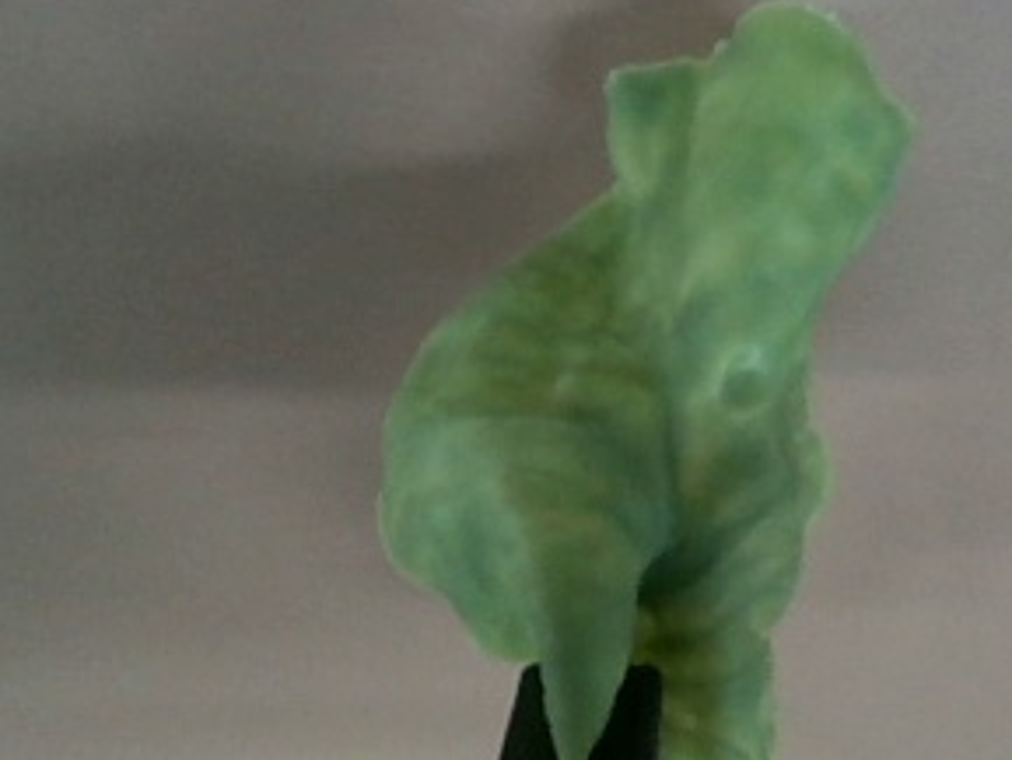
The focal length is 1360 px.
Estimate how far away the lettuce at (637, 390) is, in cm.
16.3
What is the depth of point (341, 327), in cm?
22.0
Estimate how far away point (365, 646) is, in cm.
25.8
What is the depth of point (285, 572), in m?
0.25
